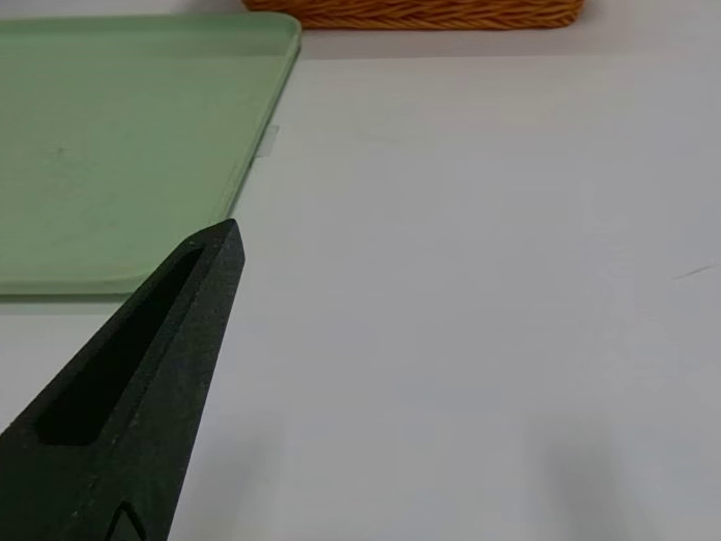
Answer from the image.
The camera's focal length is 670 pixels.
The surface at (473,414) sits 22.2 centimeters from the camera.
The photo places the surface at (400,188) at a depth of 32.4 centimeters.
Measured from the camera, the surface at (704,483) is 19.2 centimeters away.
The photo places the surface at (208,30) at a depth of 47.6 centimeters.
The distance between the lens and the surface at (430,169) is 33.4 centimeters.
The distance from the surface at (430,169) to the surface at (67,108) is 22.4 centimeters.
